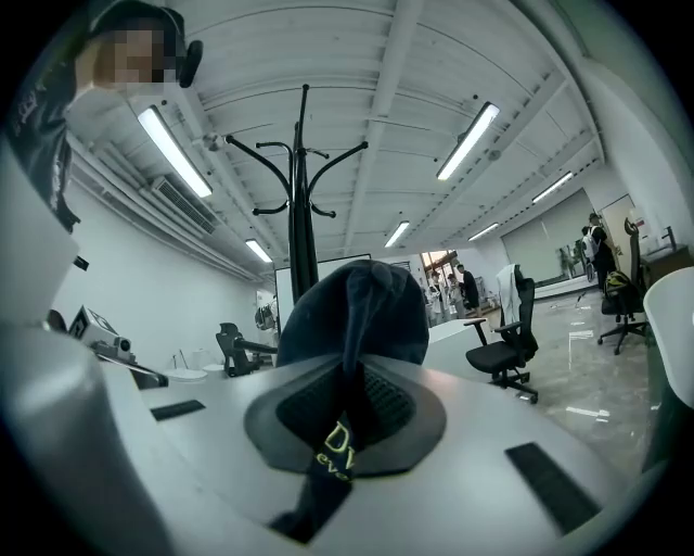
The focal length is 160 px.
range to pixel (342, 262): 196 centimetres
estimated 3D distance, pixel (267, 130) to pixel (229, 268): 351 centimetres
pixel (438, 207) range from camera: 323 centimetres
estimated depth of pixel (229, 268): 368 centimetres
pixel (390, 186) distance to camera: 251 centimetres
pixel (267, 130) depth (from camera): 130 centimetres
distance from camera to pixel (204, 260): 288 centimetres
